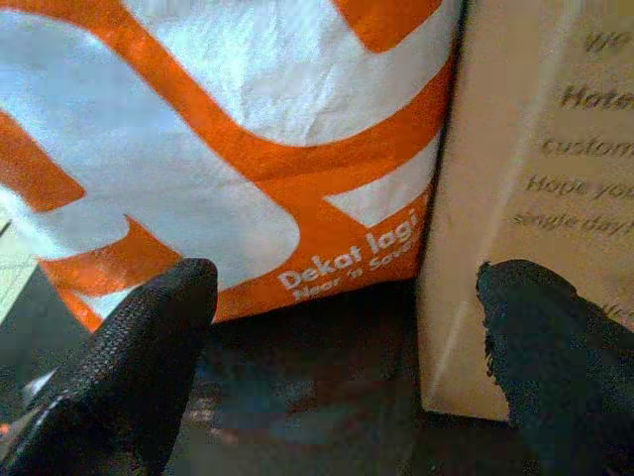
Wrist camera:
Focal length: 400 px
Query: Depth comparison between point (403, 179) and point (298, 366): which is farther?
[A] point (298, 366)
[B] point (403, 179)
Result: [A] point (298, 366)
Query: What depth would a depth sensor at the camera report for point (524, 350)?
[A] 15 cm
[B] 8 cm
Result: [B] 8 cm
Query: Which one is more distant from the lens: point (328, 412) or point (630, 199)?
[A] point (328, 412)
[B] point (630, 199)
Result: [A] point (328, 412)
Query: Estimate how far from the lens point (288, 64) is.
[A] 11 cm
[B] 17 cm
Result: [B] 17 cm
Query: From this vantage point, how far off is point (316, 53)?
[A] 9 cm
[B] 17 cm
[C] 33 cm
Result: [B] 17 cm
